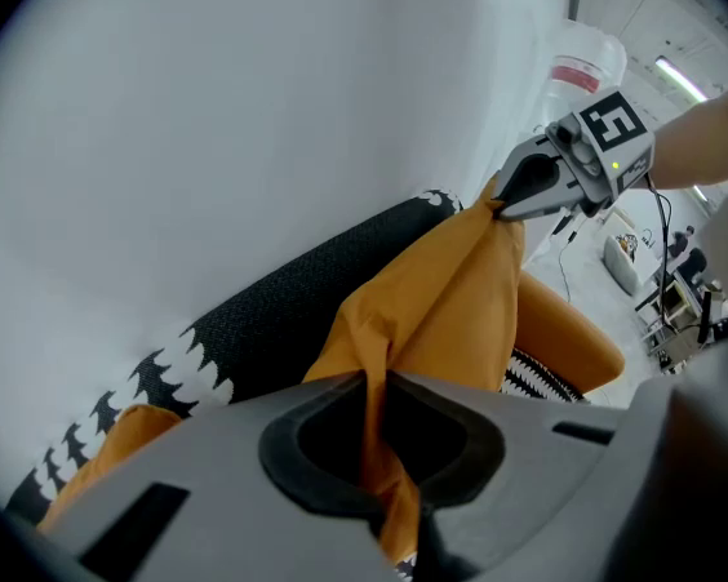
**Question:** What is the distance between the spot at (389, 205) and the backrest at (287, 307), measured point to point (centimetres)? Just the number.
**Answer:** 21.7

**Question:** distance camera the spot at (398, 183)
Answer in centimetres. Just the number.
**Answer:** 26.8

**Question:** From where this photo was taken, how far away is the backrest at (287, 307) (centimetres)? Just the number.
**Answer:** 18.1

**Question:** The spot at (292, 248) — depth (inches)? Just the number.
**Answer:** 7.8

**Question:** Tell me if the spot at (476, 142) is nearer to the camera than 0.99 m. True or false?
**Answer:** True

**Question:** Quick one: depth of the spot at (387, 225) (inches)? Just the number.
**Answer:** 10.3

